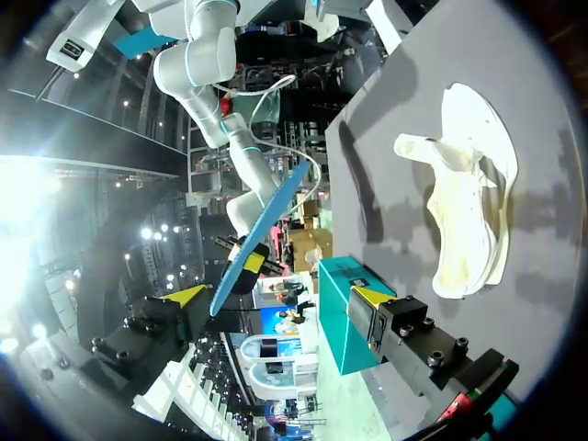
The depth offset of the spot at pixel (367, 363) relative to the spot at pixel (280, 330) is -5.39 m.
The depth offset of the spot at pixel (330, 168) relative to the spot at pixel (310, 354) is -3.97 m.
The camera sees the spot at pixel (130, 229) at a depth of 3.91 m.
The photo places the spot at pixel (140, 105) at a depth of 3.64 m.
